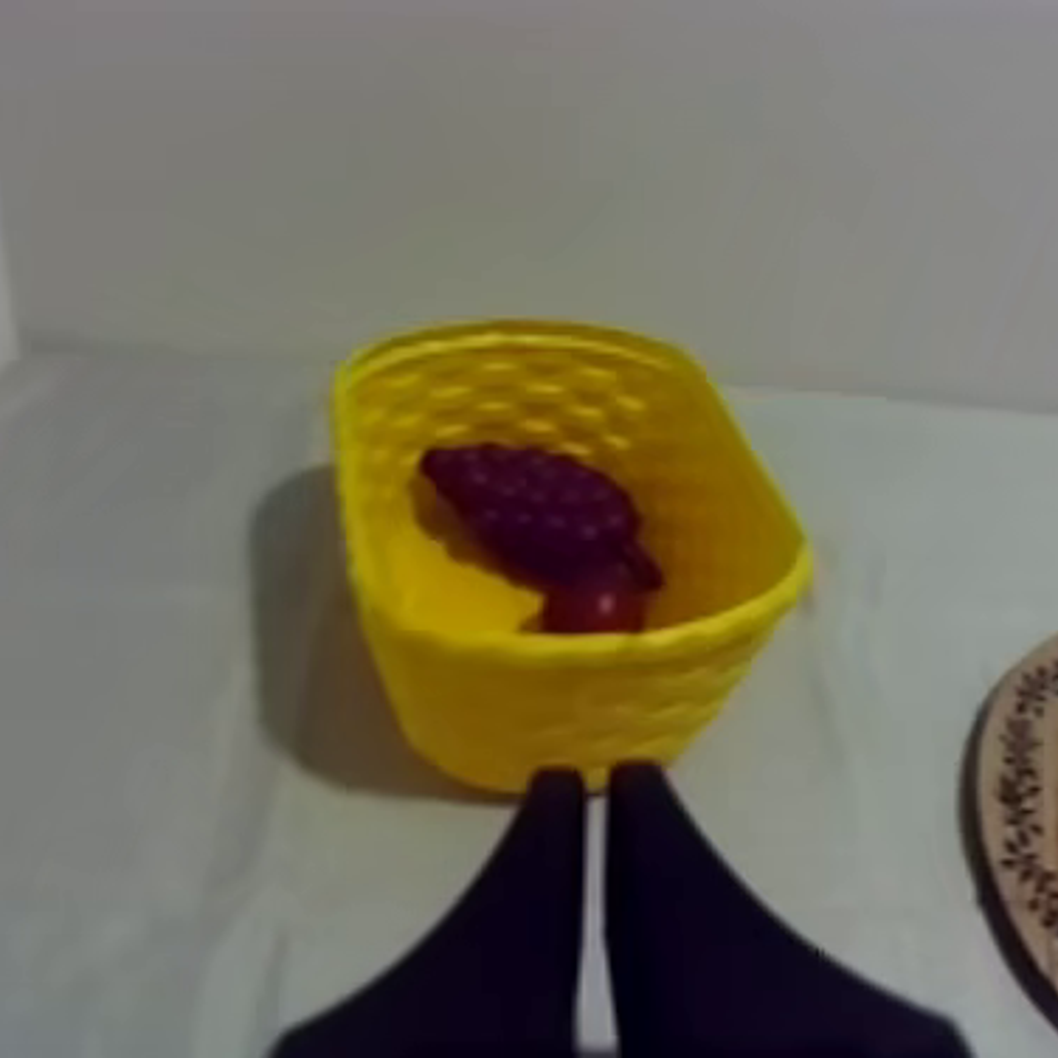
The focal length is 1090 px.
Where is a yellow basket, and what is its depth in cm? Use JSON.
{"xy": [516, 699], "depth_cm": 40.0}
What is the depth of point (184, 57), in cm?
61.2
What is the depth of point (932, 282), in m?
0.703
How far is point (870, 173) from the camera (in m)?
0.660
